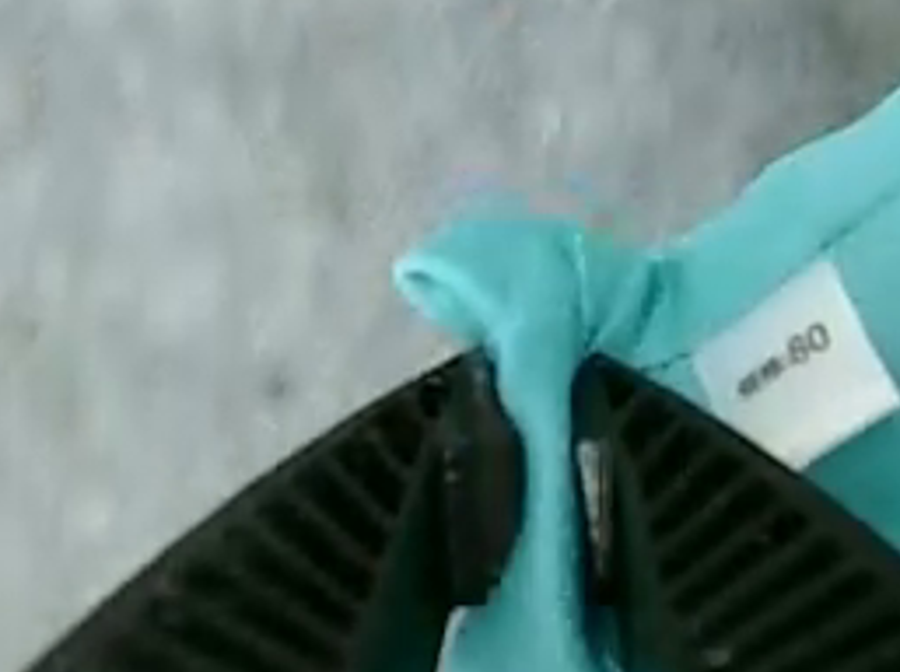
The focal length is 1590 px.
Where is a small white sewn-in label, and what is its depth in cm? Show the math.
Position in the image: (796, 358)
Edges: (754, 312), (841, 443)
Size in the image = √((841 - 754)² + (443 - 312)²) = 157 px
Actual size ≈ 1.3 cm
Distance = focal length × actual size / size in the image = 1590 × 1.3 / 157 = 13.2 cm
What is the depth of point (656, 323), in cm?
13.9
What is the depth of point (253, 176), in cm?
16.1
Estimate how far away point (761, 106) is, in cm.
16.1
